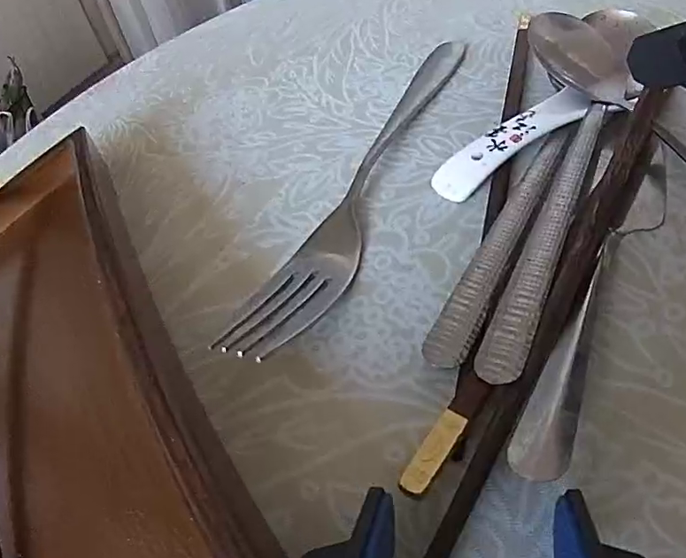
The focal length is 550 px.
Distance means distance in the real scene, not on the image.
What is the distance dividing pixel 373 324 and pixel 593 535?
92 millimetres

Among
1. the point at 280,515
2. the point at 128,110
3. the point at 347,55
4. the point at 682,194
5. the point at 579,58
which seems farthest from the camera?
the point at 128,110

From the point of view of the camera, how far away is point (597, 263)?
151mm

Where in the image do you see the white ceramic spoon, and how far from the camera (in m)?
(505, 146), 0.182 m

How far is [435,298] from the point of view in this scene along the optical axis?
0.161 meters

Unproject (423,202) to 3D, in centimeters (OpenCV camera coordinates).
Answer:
(2.8, -2.7, 18.9)

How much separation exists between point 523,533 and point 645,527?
0.030 m

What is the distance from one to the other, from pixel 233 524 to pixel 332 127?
174 millimetres

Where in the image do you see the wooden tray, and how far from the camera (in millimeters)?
(63,474), 148 millimeters

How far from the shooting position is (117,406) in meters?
0.155

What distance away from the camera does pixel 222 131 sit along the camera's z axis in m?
0.257

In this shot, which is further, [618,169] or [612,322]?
[618,169]

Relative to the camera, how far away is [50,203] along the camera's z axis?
245 mm

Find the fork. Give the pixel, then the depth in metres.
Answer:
(337,244), 0.183 metres

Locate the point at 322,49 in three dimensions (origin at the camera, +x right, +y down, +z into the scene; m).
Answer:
(-0.017, -0.131, 0.292)

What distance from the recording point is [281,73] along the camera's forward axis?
0.283 metres

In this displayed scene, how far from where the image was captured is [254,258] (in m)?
0.192

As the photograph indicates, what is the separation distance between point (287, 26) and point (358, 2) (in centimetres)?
4.9

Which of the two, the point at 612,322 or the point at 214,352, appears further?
the point at 214,352

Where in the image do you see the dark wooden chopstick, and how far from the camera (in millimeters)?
(479, 474), 120 millimeters

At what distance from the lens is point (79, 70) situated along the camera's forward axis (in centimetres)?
182.2
